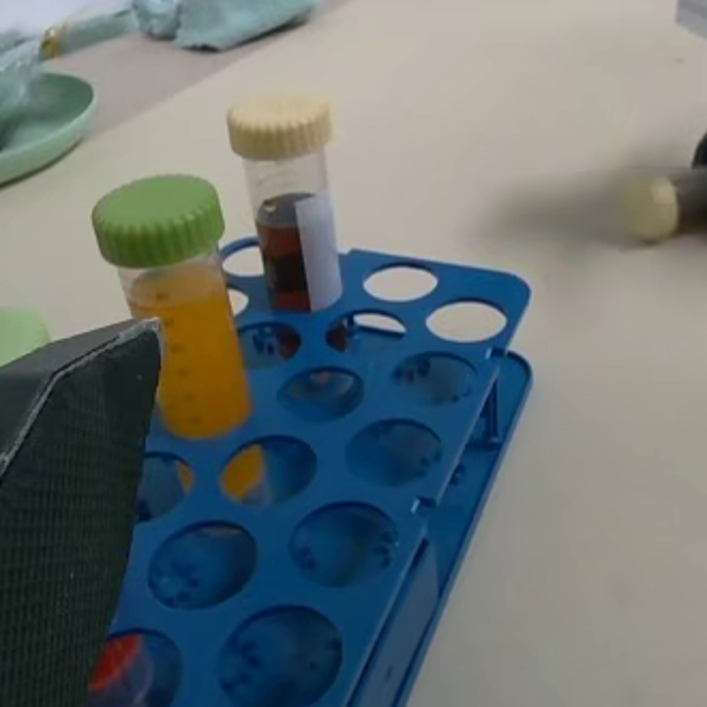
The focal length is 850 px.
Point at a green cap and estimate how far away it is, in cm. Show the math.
Location: (161, 219)
Edges: (96, 236), (219, 206)
Span in the image = sqrt((219 - 96)^2 + (236 - 206)^2) = 127 px
Actual span: about 3.2 cm
Distance = focal length * actual span / span in the image = 850 * 3.2 / 127 = 21.4 cm
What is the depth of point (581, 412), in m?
0.312
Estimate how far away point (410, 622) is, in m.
0.215
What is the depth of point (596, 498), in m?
0.276
